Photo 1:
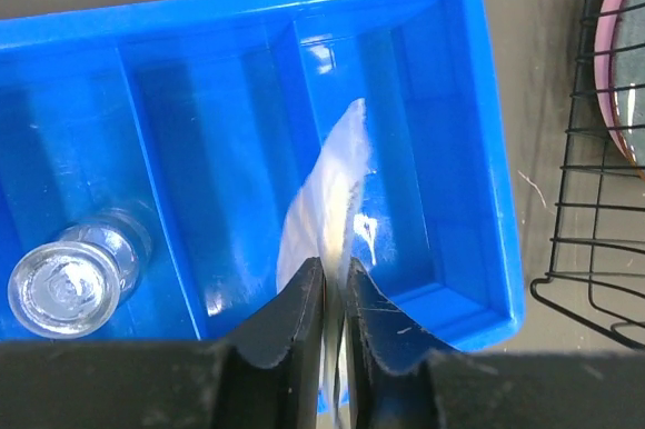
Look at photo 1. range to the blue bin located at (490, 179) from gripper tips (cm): 12
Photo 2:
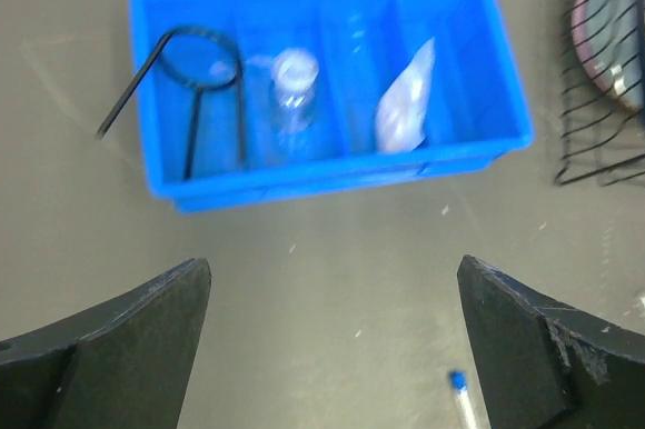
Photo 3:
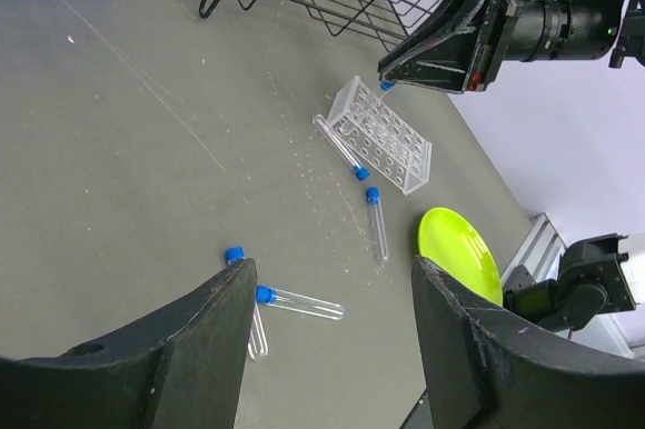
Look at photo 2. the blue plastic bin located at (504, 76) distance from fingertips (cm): 35
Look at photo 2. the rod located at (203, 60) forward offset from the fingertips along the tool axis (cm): 34
